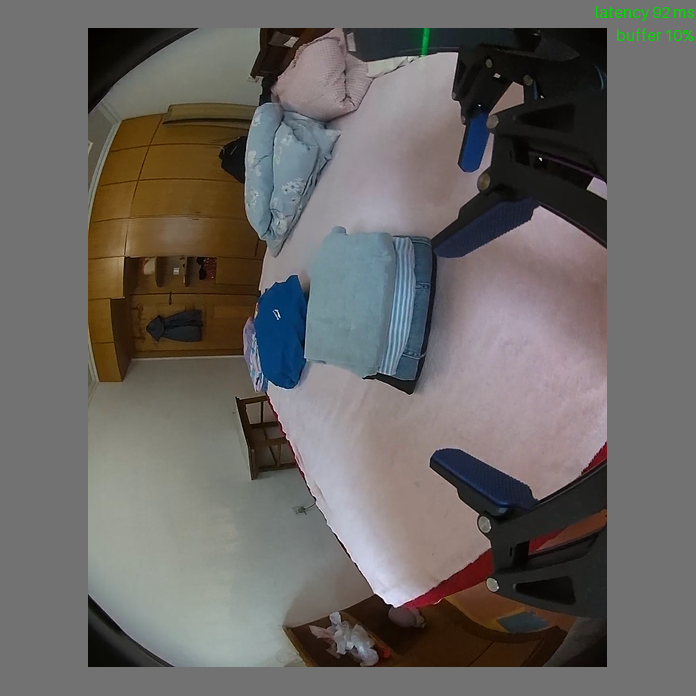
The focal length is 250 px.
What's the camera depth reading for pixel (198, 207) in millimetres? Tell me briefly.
From the lens, pixel (198, 207) is about 1628 mm away.
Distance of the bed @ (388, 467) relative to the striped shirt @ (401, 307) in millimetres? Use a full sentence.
The actual distance between the striped shirt @ (401, 307) and the bed @ (388, 467) is close to 315 mm.
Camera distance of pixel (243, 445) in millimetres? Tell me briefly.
Pixel (243, 445) sits 1652 mm from the camera.
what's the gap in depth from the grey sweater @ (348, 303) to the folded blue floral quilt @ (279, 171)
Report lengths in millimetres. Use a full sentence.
The additional distance from the camera to the folded blue floral quilt @ (279, 171), beyond the grey sweater @ (348, 303), is 357 mm.
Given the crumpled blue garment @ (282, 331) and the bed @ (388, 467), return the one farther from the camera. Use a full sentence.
Of the two, the crumpled blue garment @ (282, 331) and the bed @ (388, 467), the farther is the crumpled blue garment.
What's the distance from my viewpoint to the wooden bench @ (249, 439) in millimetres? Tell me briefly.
The wooden bench @ (249, 439) sits 1547 mm from the camera.
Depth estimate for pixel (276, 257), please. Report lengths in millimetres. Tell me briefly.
In camera coordinates, pixel (276, 257) has a depth of 1121 mm.
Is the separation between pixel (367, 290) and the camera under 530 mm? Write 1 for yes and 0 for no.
1
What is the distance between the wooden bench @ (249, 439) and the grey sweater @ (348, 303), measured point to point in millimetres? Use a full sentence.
The distance separating the wooden bench @ (249, 439) and the grey sweater @ (348, 303) is roughly 1609 mm.
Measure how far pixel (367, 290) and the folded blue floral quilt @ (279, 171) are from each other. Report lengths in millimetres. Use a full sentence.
The distance of pixel (367, 290) from the folded blue floral quilt @ (279, 171) is about 764 mm.
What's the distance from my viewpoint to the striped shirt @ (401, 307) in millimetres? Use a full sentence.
The z-distance from the camera to the striped shirt @ (401, 307) is 320 mm.
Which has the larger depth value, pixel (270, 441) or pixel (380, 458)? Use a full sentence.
Of pixel (270, 441) and pixel (380, 458), the more remote from the camera is pixel (270, 441).
